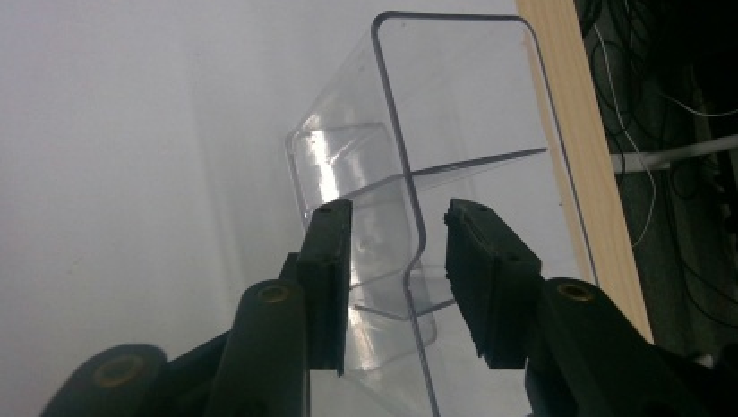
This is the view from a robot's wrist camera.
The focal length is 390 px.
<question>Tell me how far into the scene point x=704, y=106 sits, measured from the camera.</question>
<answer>Looking through the camera, point x=704, y=106 is about 140cm away.</answer>
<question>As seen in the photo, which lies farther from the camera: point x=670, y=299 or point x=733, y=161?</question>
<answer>Given point x=670, y=299 and point x=733, y=161, the farther one from the lens is point x=670, y=299.</answer>
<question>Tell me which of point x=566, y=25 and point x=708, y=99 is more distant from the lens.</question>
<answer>In this photo, of point x=566, y=25 and point x=708, y=99, the more distant one is point x=708, y=99.</answer>
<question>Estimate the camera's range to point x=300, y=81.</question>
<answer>The depth at point x=300, y=81 is 20cm.</answer>
